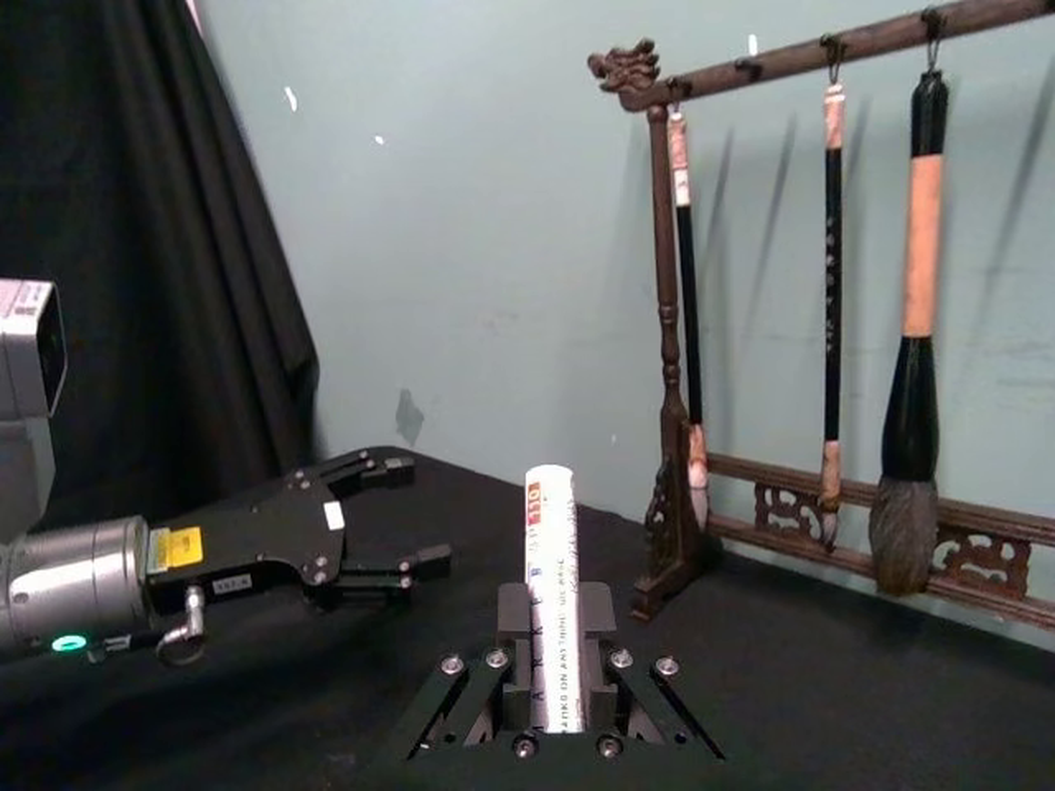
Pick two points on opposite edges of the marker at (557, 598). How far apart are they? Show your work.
Physical size: about 1.1 cm
Endpoints: (530, 600), (578, 598)
Apparent size = sqrt((578 - 530)^2 + (600 - 598)^2) = 48 px
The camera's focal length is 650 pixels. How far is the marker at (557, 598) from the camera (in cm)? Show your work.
Depth = focal length * physical size / apparent size = 650 * 1.1 / 48 = 14.9 cm
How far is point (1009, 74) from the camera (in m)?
0.309
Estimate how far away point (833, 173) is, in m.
0.314
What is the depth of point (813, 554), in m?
0.389
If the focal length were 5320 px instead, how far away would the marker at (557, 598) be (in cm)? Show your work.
Depth = focal length * physical size / apparent size = 5320 * 1.1 / 48 = 121.9 cm
